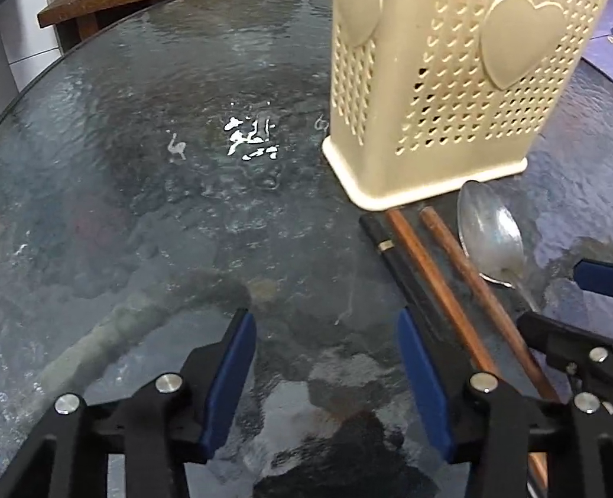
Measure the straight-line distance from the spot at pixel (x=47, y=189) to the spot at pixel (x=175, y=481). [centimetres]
Straight line: 22.4 centimetres.
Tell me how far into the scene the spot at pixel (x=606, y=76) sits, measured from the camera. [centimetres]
Around 36.0 centimetres.
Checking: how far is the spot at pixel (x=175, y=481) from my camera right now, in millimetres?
Estimated at 53 millimetres.
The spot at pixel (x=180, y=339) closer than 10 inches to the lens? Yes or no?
yes
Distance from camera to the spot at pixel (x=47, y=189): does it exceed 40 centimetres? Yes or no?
no
